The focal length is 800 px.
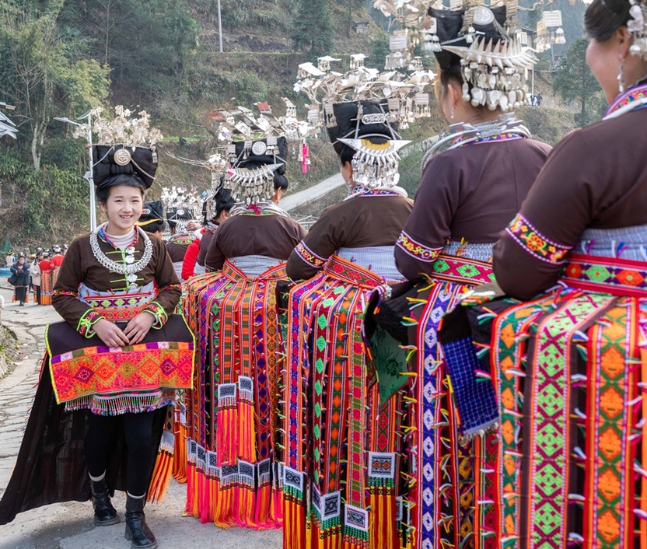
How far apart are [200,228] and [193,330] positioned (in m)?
4.73

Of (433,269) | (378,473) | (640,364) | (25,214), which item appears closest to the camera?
(640,364)

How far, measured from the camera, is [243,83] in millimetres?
51080

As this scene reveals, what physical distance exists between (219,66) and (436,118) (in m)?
15.4

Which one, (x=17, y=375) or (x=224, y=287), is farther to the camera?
(x=17, y=375)

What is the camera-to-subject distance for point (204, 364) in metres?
4.99

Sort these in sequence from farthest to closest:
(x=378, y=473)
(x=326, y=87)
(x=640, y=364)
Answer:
(x=326, y=87) > (x=378, y=473) > (x=640, y=364)

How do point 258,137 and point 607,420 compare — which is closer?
point 607,420

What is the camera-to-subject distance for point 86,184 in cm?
3737

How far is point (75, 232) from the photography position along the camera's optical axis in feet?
122

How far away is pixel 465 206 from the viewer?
272 cm

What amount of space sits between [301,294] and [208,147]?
4402 cm

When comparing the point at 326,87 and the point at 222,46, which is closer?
the point at 326,87

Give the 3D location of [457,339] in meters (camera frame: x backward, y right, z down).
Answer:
(-2.26, 0.38, 0.18)

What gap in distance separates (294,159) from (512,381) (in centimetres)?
4124

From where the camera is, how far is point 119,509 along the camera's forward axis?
4811mm

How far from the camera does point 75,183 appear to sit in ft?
122

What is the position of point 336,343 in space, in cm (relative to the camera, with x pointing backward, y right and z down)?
(-365, 6, 31)

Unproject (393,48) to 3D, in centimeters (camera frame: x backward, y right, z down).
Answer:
(-305, 27, -85)

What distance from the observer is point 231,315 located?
4.81m

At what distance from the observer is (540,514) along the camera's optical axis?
193 cm

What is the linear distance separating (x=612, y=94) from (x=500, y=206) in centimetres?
67

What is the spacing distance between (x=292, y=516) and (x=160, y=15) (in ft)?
159
